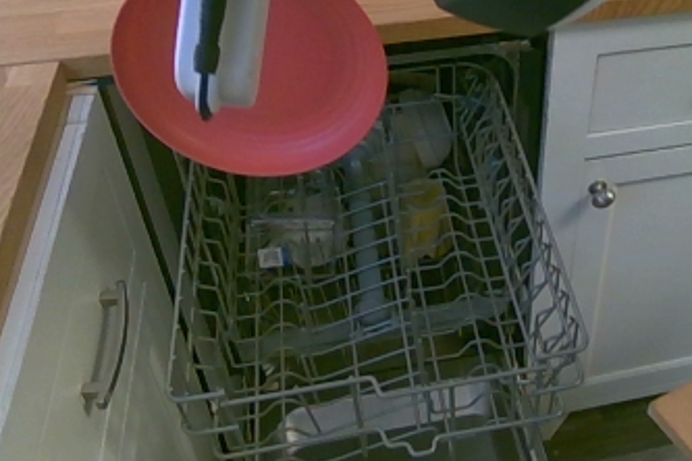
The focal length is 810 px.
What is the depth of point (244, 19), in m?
0.386
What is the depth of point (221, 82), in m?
0.389
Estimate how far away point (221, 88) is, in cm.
39.3
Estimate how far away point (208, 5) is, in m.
0.366
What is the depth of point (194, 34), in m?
0.382
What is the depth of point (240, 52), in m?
0.386
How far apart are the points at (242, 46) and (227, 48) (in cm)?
0.7
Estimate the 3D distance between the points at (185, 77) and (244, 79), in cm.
2.8
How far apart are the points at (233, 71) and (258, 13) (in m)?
0.048
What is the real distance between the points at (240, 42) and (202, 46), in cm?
2.3
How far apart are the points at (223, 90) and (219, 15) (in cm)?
4.2
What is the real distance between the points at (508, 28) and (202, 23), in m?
0.150
